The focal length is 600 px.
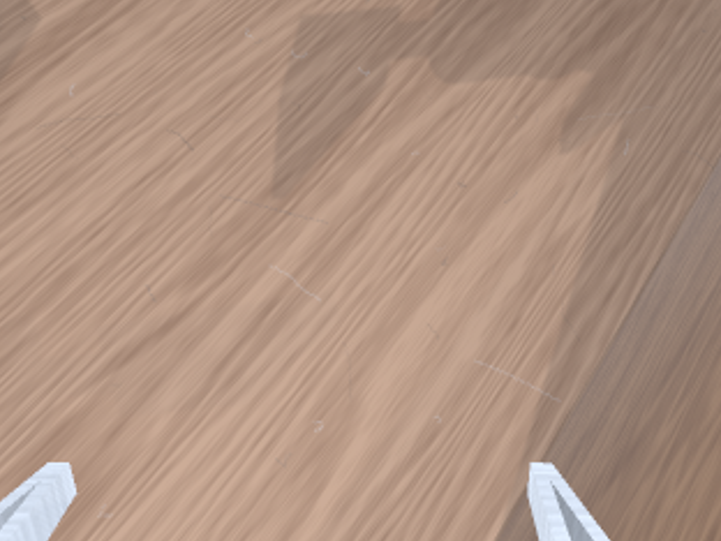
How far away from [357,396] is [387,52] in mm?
152

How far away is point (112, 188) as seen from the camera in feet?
0.76

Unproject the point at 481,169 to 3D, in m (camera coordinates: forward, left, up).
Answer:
(0.252, -0.052, 0.043)

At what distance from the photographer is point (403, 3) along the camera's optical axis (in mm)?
277

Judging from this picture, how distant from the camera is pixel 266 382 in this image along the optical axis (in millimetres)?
213

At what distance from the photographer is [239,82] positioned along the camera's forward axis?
0.25m

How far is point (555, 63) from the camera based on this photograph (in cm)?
27.6

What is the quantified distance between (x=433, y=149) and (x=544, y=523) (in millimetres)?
169

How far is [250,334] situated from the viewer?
0.22 metres

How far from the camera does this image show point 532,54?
27.6cm

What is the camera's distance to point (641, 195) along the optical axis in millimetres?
256

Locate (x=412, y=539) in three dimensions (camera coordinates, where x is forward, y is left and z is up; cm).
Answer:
(20.1, -1.7, -8.8)

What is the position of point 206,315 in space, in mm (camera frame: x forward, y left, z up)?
(219, 55, -16)

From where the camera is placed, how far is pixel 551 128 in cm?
26.3
